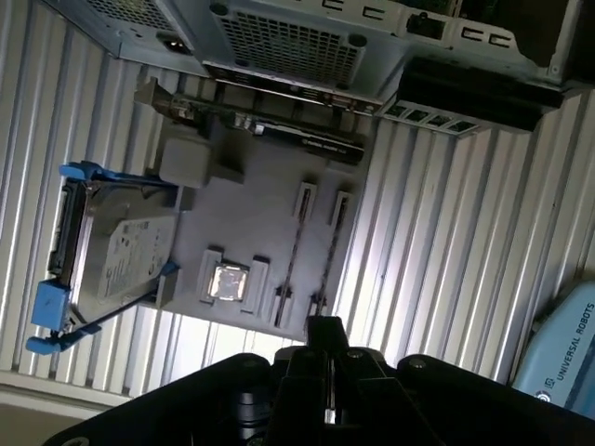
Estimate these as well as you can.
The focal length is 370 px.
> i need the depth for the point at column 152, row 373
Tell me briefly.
Roughly 0.387 m from the viewpoint.
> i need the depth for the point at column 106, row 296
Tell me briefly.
Roughly 0.262 m from the viewpoint.
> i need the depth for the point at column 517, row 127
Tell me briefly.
Roughly 0.233 m from the viewpoint.
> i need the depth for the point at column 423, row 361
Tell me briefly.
Roughly 0.110 m from the viewpoint.
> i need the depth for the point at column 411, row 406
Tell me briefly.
Roughly 0.082 m from the viewpoint.
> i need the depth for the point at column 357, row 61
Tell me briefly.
Roughly 0.241 m from the viewpoint.
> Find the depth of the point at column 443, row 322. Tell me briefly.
Close to 0.381 m.
